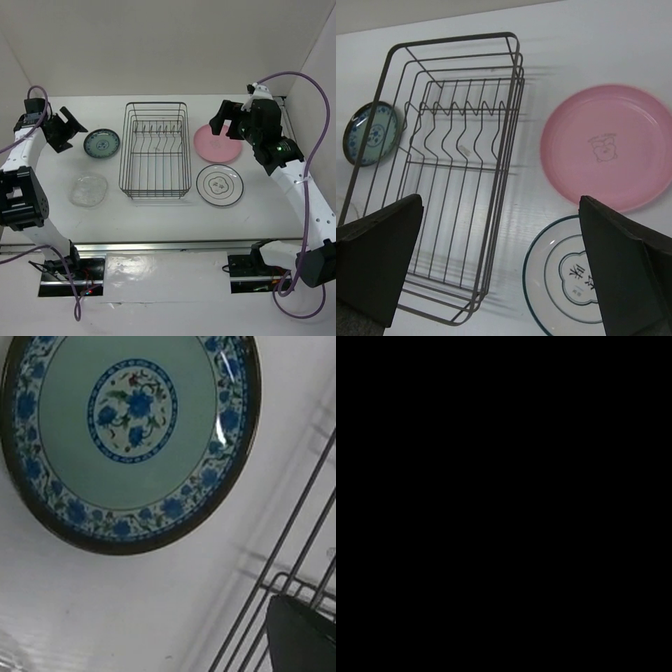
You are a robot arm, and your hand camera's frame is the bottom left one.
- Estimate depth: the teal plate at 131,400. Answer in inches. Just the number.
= 11.0
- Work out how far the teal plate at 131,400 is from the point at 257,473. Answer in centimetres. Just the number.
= 10.9
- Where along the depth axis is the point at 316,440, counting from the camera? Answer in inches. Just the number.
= 14.6
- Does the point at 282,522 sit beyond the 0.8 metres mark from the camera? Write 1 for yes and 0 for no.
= 0
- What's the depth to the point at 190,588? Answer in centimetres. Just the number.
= 34.5
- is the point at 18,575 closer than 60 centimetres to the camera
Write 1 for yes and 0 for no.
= 1
